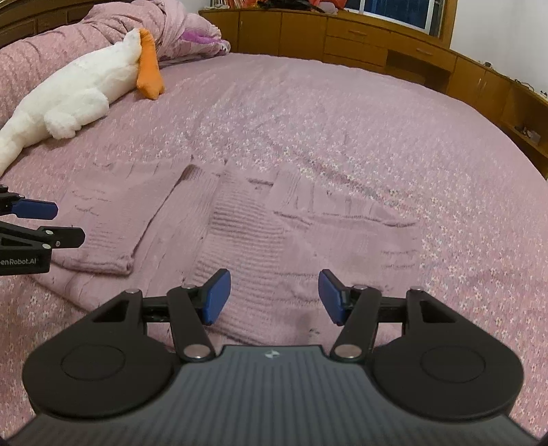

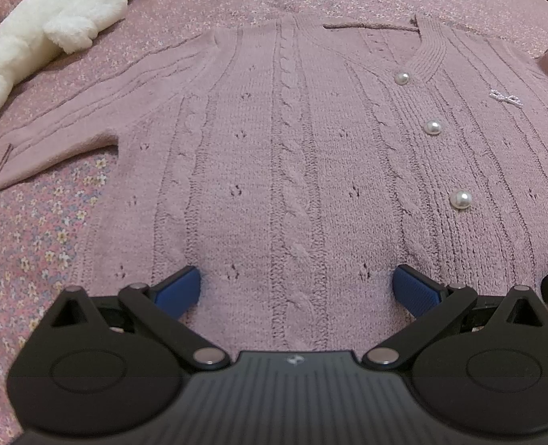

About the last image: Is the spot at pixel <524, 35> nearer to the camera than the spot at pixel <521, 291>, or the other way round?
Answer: spot at pixel <521, 291>
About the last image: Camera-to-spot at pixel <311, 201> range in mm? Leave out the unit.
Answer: 168
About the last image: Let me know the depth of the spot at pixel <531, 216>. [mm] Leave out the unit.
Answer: 143
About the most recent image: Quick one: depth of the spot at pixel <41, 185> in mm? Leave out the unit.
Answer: 206
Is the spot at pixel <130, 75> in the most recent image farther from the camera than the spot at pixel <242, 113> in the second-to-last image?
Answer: no
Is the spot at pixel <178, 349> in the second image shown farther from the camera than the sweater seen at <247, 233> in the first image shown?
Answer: no
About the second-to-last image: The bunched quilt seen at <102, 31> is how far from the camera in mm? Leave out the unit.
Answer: 595
